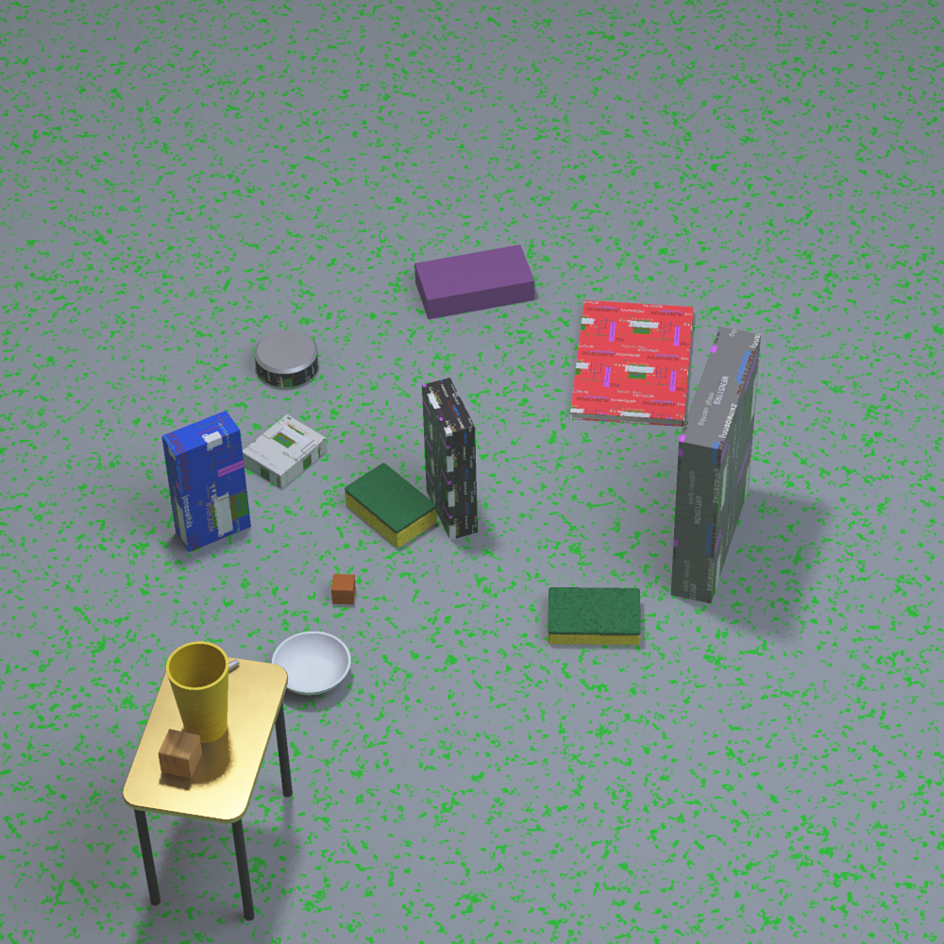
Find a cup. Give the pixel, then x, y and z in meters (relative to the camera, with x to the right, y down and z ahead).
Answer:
(200, 688), at (-0.288, 0.230, 2.878)

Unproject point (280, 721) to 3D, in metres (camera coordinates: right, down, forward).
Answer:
(-0.216, 0.282, 3.065)

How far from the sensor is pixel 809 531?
3.441m

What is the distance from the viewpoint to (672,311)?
3.708 metres

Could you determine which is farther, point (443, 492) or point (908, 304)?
point (908, 304)

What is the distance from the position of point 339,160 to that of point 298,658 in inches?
37.42

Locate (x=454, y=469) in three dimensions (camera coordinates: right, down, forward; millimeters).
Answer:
(-22, -3, 3352)

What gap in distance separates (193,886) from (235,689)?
0.810 feet

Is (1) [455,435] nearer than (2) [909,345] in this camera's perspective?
Yes

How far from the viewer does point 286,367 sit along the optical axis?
3614mm

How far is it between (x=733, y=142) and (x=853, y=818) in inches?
48.22

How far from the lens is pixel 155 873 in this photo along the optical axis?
9.931ft

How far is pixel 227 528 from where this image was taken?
3.442 metres

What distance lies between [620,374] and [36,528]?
0.798 metres

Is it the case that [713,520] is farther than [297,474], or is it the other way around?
[297,474]

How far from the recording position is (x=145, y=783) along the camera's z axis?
2.922 m

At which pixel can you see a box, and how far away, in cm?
[450,458], 333.5 cm

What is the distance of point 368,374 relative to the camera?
3653 mm

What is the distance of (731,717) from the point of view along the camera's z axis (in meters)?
3.235
